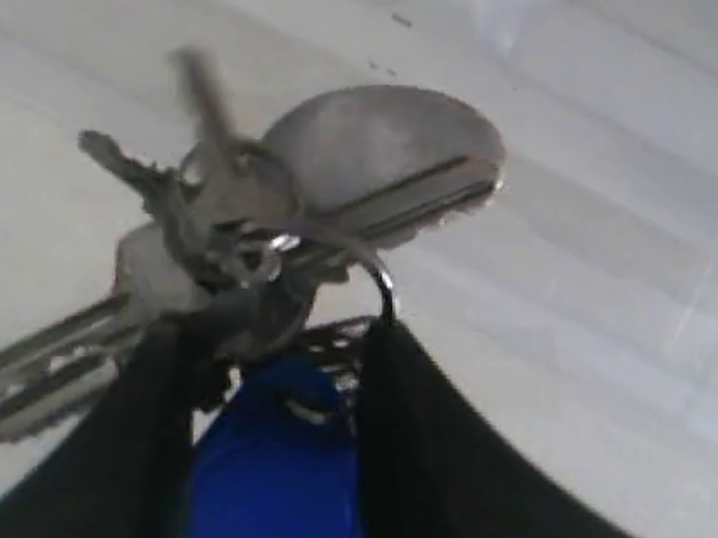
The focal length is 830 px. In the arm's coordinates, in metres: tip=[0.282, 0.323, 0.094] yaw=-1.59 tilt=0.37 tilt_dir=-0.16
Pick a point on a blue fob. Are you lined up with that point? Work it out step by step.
Blue fob: at (274, 501)
Spot straight below the gripper: (275, 378)
Gap right in the image ~ -0.001 m
Gap up in the image ~ -0.012 m
Image right, in the arm's axes = (cos(yaw), sin(yaw)) = (cos(-1.59), sin(-1.59)) = (-0.019, -1.000)
Image up, in the arm's axes = (-sin(yaw), cos(yaw)) = (1.000, -0.019)
Move = gap right * image right + gap up * image up = -0.001 * (-0.019, -1.000) + (-0.012) * (1.000, -0.019) = (-0.012, 0.001) m
New position = tip + move = (0.282, 0.323) + (-0.012, 0.001) = (0.270, 0.324) m
Distance to move = sqrt((-0.012)**2 + 0.001**2) = 0.012 m
Lined up (within 0.02 m)? 0.012 < 0.02, so yes
